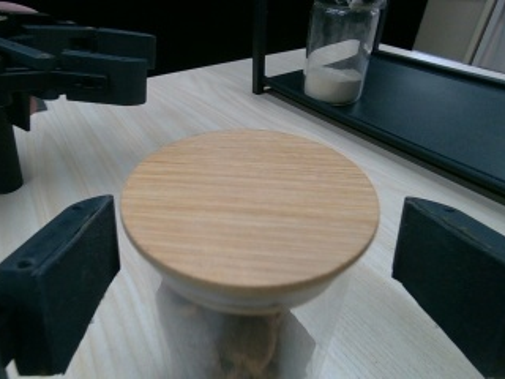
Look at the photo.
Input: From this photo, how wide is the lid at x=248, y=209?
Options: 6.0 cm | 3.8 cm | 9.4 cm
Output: 6.0 cm
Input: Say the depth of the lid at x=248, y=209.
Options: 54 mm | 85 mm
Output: 85 mm
